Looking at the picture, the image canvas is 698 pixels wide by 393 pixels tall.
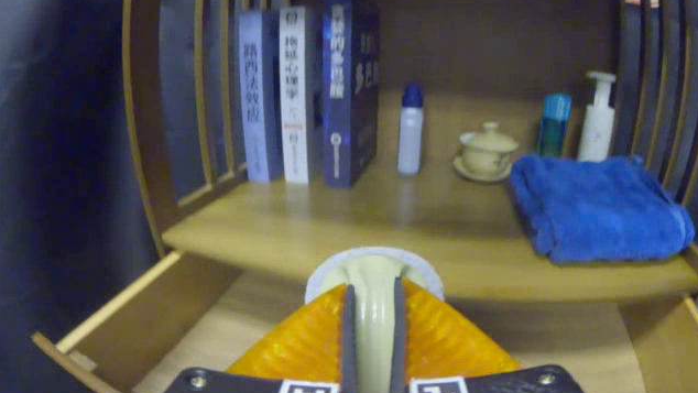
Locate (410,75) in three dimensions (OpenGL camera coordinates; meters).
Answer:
(0.095, 0.218, -0.534)

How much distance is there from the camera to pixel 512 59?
1.566ft

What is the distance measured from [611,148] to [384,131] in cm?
37.3

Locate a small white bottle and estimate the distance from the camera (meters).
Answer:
(410,128), 0.470 meters

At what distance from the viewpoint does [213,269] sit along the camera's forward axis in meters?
0.395

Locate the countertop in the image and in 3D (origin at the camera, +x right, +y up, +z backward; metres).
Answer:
(435,235), at (0.085, -0.045, -0.351)

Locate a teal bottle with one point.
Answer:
[554,124]

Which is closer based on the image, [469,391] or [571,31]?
[469,391]

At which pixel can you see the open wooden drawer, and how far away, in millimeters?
(138, 321), 284 millimeters

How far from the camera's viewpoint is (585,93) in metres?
0.460

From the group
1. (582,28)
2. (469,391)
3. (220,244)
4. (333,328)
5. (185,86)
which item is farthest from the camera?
(185,86)

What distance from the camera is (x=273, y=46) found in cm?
40.8

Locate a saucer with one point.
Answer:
(483, 174)

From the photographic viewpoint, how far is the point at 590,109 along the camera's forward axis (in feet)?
1.321

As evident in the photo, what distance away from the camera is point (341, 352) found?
9.7cm

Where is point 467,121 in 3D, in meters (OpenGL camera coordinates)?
(0.188, 0.134, -0.540)

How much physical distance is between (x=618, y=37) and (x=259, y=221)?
0.585 meters

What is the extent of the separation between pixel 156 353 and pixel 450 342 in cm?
33.8

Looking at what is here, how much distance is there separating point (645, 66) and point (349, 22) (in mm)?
401

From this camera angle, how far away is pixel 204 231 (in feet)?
1.144

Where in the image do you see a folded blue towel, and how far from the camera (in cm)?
(599, 207), 27.5 cm

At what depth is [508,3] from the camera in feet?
1.443

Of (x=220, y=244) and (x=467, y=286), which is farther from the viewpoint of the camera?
(x=220, y=244)
